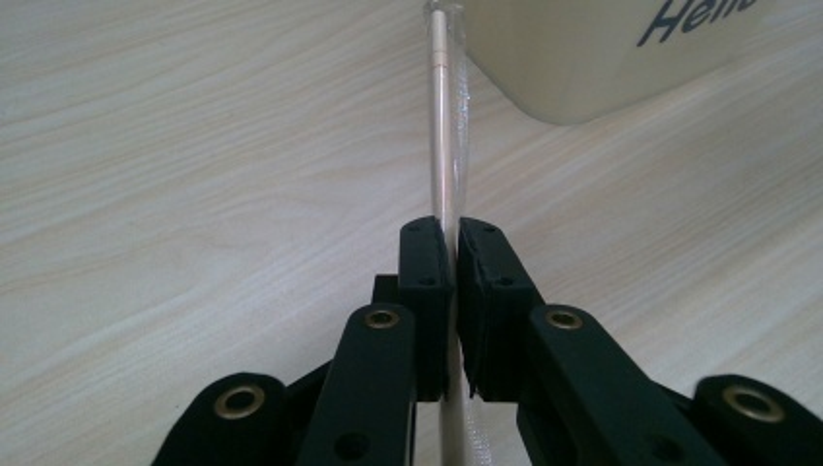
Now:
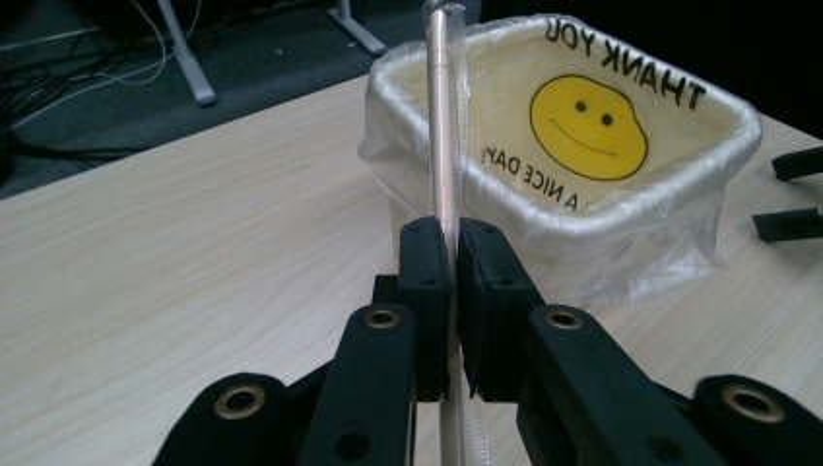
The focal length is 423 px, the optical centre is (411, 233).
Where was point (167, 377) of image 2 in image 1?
[141, 105]
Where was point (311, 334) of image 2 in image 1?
[315, 76]
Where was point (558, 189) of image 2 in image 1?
out of view
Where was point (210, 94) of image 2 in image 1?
out of view
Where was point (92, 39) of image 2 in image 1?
out of view
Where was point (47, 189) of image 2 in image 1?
out of view
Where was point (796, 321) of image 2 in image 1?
out of view
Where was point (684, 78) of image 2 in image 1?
out of view
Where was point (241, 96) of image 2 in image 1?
out of view
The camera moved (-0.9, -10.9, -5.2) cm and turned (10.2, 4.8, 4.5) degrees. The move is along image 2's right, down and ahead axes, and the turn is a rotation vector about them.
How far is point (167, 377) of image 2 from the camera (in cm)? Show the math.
Match in image 1: (141, 105)
Lens distortion: small
Without the rotation = (141, 105) rotated by (-10.2, -4.8, -4.5) degrees = (92, 202)
Parallax in y = 202 - 377 = -175 px
Pixels from centre = 202 - 233 = -31 px
Depth = (focal length * move down - pixels from centre * move ahead) / parallax = (423 * (-10.9) - (-31) * (-5.2)) / (-175) = (-4610.7 - 161.2) / (-175) = -4771.9 / (-175) = 27.3 cm
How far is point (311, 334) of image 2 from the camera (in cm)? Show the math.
Match in image 1: (315, 76)
Lens distortion: small
Without the rotation = (315, 76) rotated by (-10.2, -4.8, -4.5) degrees = (273, 164)
Parallax in y = 164 - 334 = -170 px
Pixels from centre = 164 - 233 = -69 px
Depth = (focal length * move down - pixels from centre * move ahead) / parallax = (423 * (-10.9) - (-69) * (-5.2)) / (-170) = (-4610.7 - 358.8) / (-170) = -4969.5 / (-170) = 29.2 cm
